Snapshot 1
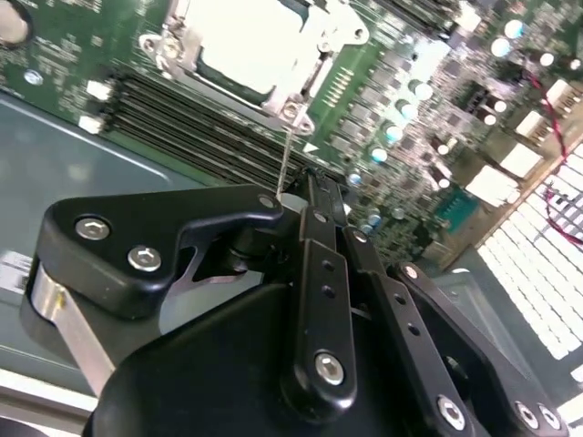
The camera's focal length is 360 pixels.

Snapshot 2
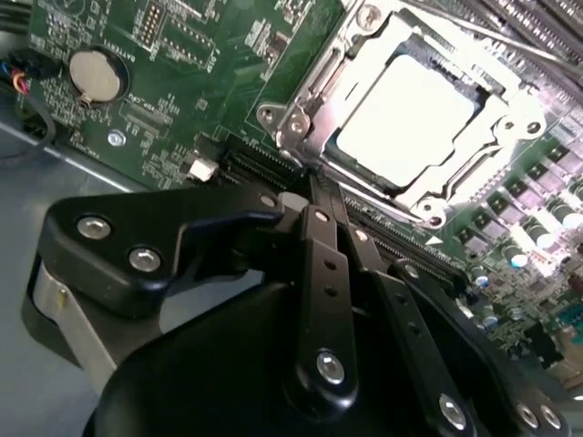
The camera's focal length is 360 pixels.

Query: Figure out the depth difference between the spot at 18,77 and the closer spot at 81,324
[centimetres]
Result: ~6.3 cm
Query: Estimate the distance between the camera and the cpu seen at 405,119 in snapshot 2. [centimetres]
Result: ~14.2 cm
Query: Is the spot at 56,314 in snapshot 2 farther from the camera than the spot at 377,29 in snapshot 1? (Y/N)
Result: N
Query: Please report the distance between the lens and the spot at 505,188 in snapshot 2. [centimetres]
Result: ~16.4 cm
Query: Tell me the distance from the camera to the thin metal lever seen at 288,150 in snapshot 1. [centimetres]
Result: ~21.8 cm
